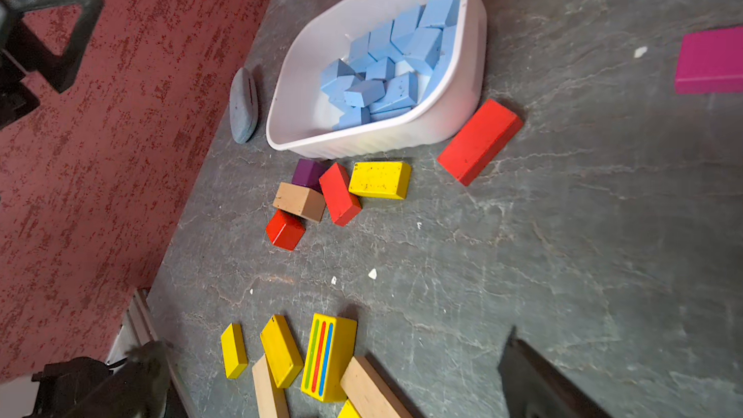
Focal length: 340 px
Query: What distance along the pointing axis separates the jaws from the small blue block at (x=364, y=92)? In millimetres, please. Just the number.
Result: 280
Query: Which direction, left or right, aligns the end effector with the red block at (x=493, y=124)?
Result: right
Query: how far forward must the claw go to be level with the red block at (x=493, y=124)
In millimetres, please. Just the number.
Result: 182
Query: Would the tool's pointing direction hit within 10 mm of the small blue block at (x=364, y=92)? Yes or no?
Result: no
